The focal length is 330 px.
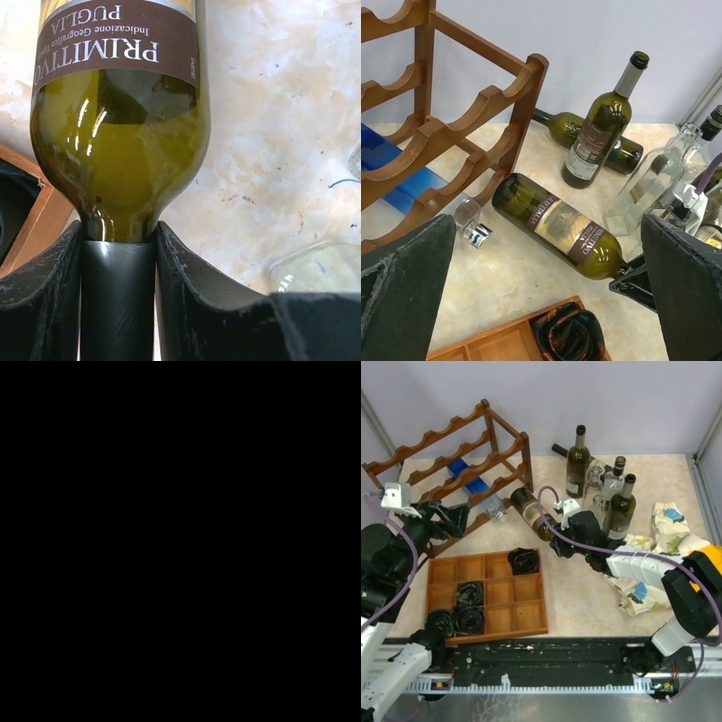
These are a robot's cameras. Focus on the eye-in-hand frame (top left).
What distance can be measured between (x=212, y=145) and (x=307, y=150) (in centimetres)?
6.1

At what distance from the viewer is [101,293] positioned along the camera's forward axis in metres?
0.11

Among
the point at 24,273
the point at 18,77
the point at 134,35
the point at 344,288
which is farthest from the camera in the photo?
the point at 18,77

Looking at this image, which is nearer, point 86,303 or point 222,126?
point 86,303

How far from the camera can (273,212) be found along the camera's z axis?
22.3cm

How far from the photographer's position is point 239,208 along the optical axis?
8.81 inches

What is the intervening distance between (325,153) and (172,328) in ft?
0.57

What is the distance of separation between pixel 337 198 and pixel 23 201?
194 mm

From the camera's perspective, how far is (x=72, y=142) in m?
0.10

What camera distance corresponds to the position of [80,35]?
0.10 meters

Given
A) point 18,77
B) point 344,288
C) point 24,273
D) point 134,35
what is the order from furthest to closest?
point 18,77
point 344,288
point 134,35
point 24,273

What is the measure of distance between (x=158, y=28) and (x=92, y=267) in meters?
0.08

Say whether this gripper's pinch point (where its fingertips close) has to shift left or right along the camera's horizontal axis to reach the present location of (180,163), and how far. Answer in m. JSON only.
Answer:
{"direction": "right", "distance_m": 0.027}

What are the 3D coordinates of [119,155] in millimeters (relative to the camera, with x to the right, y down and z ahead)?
(-20, -8, 103)

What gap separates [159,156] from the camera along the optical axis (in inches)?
4.26

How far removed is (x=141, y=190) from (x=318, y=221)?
0.15 m

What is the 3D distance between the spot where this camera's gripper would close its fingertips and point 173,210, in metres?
0.08

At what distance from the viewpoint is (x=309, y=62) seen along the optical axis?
236mm

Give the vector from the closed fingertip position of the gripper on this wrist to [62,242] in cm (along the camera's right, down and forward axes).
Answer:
(-1.3, 0.0, -3.9)

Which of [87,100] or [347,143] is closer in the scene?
[87,100]

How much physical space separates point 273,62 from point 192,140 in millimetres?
150

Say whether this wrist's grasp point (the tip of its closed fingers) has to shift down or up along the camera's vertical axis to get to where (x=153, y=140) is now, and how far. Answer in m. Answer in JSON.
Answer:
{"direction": "up", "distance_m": 0.034}

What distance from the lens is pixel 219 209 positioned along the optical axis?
0.734 ft

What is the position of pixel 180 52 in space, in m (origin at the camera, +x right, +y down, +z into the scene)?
(0.000, -0.044, 0.113)

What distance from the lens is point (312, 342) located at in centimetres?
3.4

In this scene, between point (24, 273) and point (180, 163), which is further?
point (180, 163)

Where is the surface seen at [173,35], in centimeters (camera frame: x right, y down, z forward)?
(-0.2, -4.9, 11.2)
